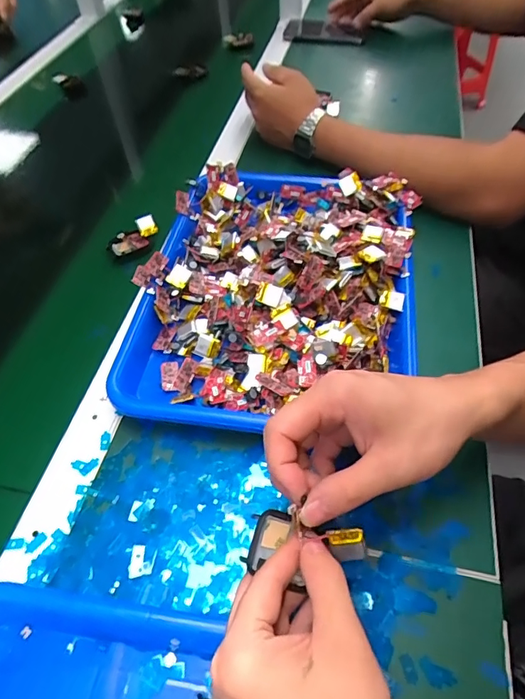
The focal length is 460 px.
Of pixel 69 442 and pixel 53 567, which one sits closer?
pixel 53 567

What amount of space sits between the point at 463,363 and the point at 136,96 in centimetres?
108.1

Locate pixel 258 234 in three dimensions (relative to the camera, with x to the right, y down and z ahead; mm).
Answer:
(-4, -114, 455)

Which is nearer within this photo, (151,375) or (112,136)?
(151,375)

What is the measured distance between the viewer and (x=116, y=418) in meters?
0.387

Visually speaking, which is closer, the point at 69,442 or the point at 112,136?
the point at 69,442

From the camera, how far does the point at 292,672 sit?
0.654 ft

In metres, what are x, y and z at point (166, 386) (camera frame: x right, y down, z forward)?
(-0.082, 0.032, 0.393)

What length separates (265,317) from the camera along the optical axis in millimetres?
408

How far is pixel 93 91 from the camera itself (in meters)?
1.113

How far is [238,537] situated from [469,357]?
1.071 ft

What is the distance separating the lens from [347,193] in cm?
49.3

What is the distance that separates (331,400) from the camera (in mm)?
253

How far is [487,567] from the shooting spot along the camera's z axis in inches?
12.32

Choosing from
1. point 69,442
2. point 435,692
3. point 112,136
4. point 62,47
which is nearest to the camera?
point 435,692

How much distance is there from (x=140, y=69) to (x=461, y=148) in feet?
3.308

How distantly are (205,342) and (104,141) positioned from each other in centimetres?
104.2

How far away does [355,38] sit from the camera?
0.822 m

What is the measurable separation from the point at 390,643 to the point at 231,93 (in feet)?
3.520

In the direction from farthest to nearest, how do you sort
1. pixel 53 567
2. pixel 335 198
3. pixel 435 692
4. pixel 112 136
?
pixel 112 136
pixel 335 198
pixel 53 567
pixel 435 692

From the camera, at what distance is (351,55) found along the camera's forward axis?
0.811 meters

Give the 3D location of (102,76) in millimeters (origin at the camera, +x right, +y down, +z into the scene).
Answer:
(-381, -650, 1096)

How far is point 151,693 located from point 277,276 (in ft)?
1.074
